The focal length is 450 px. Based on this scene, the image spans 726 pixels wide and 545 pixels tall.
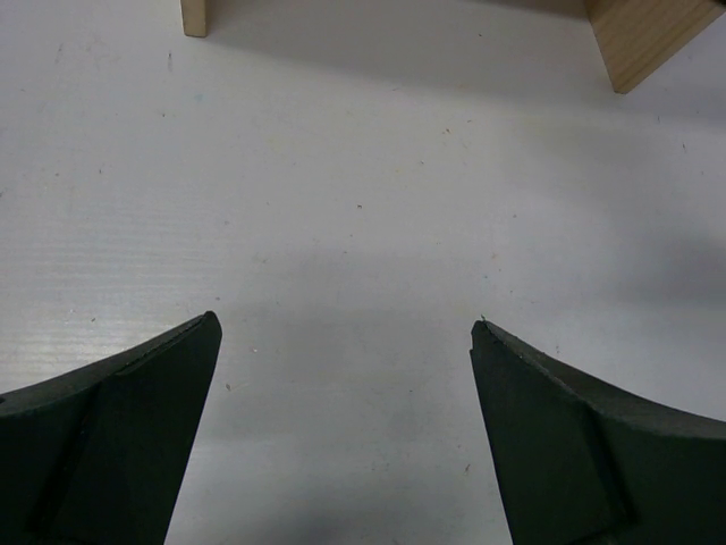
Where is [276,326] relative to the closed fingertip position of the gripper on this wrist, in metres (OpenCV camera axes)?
(-0.044, 0.012, 0.111)

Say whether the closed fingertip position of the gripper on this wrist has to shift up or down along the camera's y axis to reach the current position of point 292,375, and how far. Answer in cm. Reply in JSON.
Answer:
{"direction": "down", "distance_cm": 3.9}

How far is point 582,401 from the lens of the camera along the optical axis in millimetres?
80

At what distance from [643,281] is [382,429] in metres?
0.25

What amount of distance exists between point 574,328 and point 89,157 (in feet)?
1.11

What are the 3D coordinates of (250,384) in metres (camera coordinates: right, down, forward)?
(-0.062, 0.060, 0.246)

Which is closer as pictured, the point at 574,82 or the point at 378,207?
the point at 378,207

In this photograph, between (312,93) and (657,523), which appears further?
(312,93)

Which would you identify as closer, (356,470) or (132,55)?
(356,470)

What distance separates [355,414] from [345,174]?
0.16 metres

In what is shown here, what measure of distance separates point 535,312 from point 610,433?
26.2 cm

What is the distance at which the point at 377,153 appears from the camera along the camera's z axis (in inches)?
12.53

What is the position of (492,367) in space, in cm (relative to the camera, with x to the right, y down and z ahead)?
(3.7, 2.6, 12.6)

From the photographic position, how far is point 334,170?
0.30 meters

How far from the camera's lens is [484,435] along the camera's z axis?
10.81 inches

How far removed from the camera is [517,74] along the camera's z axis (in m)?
0.39

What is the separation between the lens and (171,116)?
28.3 centimetres

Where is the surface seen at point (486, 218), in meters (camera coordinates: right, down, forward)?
(0.092, -0.042, 0.328)

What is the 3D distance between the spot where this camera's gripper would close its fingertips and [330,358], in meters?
0.12

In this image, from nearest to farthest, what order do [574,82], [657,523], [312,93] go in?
[657,523] → [312,93] → [574,82]

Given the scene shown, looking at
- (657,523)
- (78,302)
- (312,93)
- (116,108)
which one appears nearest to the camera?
(657,523)

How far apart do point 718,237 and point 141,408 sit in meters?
0.48

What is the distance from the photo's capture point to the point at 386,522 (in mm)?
243

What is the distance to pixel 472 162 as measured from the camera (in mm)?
340

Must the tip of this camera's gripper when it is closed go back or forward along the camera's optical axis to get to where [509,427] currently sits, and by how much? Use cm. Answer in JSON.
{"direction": "back", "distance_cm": 3.8}

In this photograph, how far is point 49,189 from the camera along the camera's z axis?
248mm

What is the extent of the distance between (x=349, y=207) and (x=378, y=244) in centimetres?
3.2
